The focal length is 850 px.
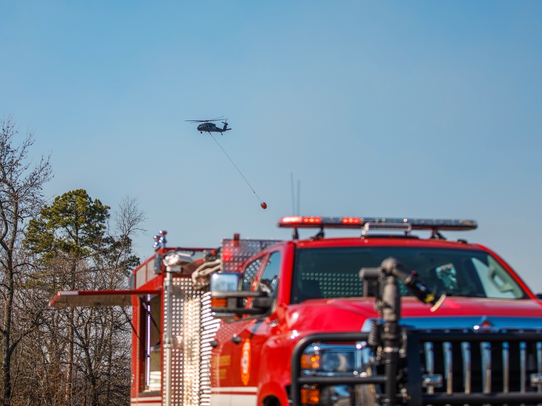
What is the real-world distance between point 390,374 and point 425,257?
6.95 ft

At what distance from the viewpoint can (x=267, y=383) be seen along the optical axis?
5.24 metres

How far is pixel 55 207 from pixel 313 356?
152 ft

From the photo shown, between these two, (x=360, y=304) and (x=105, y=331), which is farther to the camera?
(x=105, y=331)

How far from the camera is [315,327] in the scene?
4.84m

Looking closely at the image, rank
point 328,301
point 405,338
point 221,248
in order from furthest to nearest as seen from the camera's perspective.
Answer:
point 221,248 > point 328,301 > point 405,338

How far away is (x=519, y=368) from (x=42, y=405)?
34.1m

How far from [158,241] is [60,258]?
33779mm

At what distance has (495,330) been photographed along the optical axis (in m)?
4.57

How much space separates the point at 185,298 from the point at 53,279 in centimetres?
3240

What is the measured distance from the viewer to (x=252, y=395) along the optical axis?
575cm

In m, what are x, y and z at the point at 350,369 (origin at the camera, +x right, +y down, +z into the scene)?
(0.42, 0.88, 4.49)

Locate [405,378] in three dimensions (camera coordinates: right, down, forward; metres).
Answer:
(0.67, 0.88, 4.28)

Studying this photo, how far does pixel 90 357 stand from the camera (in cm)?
3954

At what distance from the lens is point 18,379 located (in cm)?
3620

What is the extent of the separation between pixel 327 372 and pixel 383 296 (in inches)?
20.8

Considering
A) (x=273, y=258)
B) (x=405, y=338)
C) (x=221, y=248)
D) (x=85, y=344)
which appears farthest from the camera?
(x=85, y=344)

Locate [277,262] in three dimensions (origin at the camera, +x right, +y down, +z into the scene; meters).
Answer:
(0.05, 0.43, 6.20)

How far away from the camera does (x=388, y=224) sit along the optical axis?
21.1ft

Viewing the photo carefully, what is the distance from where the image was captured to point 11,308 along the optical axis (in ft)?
114

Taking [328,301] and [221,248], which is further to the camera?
[221,248]

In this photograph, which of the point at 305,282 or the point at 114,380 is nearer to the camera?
the point at 305,282

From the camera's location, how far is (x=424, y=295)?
454 centimetres
